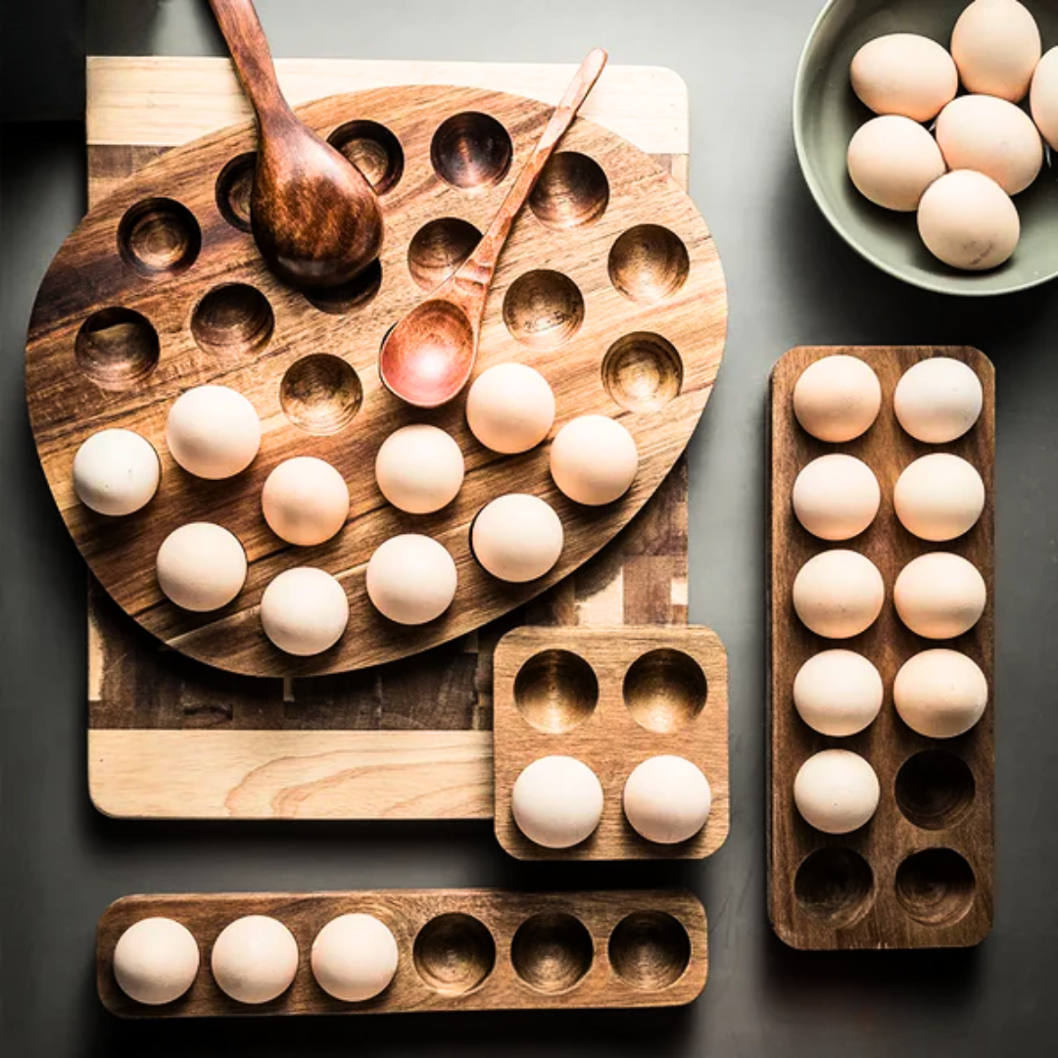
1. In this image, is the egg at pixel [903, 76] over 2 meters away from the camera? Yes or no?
No
